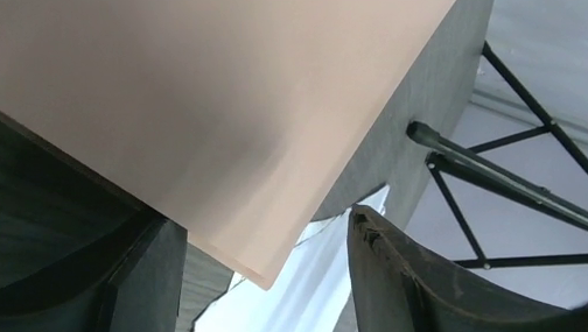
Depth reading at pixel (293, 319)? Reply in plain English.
Pixel (293, 319) sits about 351 mm away.

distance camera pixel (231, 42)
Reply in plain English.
Roughly 128 mm from the viewpoint.

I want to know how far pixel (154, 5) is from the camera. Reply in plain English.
102 mm from the camera.

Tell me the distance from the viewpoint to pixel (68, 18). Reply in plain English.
Roughly 86 mm.

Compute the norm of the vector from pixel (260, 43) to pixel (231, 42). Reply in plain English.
Best guess: 14 mm.

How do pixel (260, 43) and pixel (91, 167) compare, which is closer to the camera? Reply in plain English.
Pixel (91, 167) is in front.

